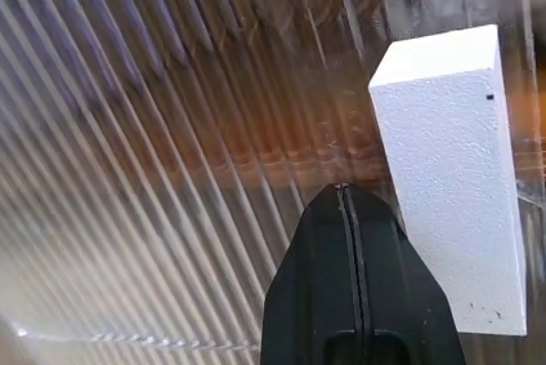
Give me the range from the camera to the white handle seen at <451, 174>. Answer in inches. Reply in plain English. In this image, the depth of the white handle seen at <451, 174> is roughly 3.2 in.
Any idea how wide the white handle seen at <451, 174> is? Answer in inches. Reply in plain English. For the white handle seen at <451, 174>, the width is 0.7 in.
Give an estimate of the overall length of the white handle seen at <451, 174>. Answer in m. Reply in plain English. From one end to the other, the white handle seen at <451, 174> is roughly 0.055 m.
